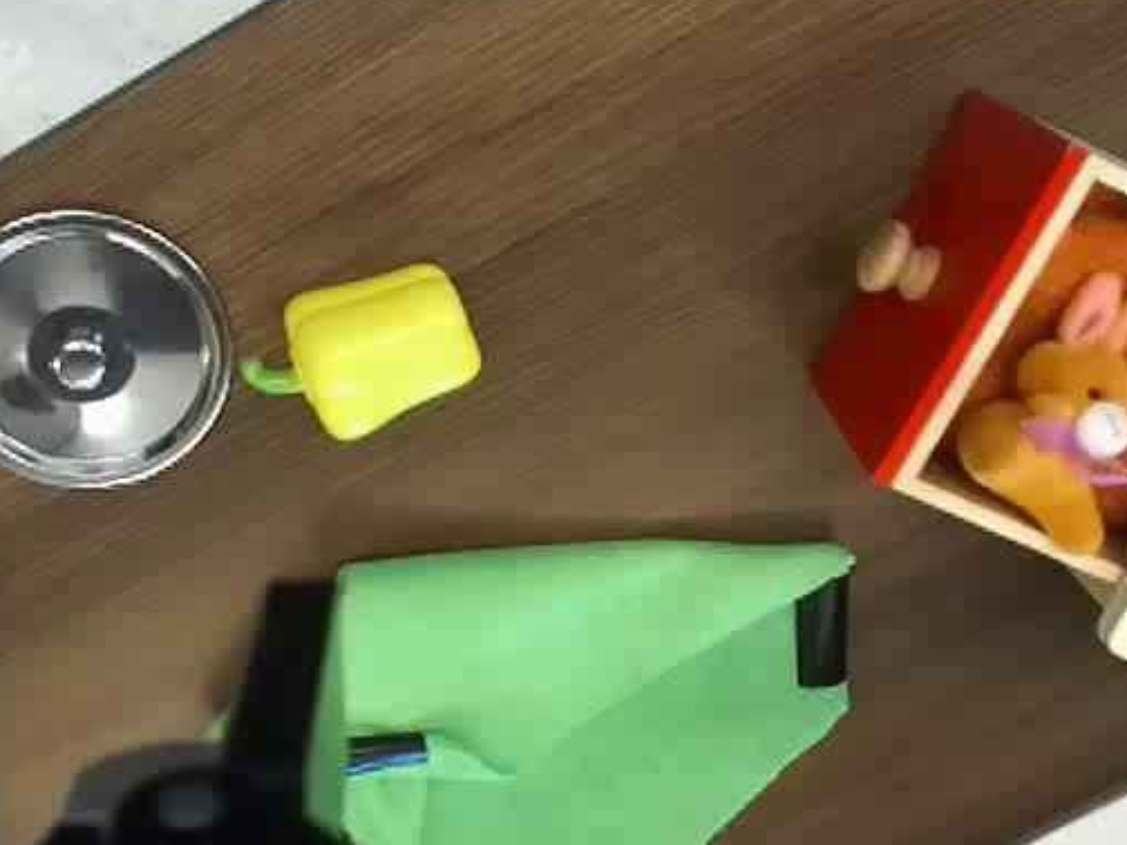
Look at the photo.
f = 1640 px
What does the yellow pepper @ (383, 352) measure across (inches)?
Approximately 1.9 inches.
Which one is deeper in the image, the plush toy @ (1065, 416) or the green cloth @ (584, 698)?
The green cloth, it's more distant.
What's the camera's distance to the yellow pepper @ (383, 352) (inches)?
That's 21.5 inches.
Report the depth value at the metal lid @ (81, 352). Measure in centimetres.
About 55.9 centimetres from the camera.
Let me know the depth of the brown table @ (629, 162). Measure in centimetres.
Around 55.0 centimetres.
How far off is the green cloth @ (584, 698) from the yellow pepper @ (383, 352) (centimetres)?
The distance is about 15.6 centimetres.
